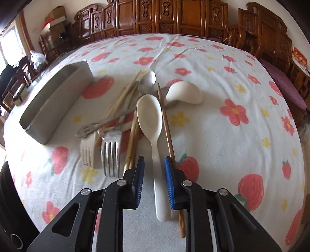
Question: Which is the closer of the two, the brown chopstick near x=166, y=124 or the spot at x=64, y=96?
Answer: It's the brown chopstick near x=166, y=124.

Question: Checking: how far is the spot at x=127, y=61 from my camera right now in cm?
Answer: It's about 28.3 cm away.

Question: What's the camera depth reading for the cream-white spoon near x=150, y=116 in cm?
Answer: Approximately 15.4 cm.

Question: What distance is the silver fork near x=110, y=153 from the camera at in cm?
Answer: Around 12.8 cm.

